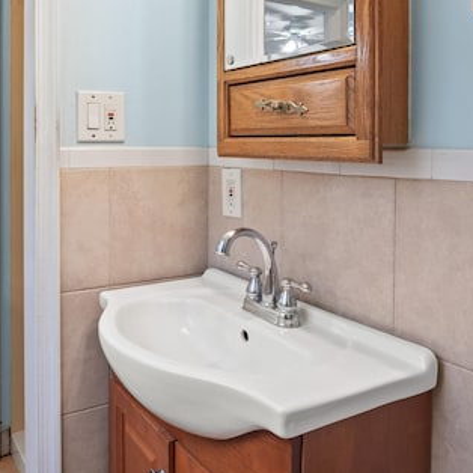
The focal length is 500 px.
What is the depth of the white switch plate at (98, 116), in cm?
125.3
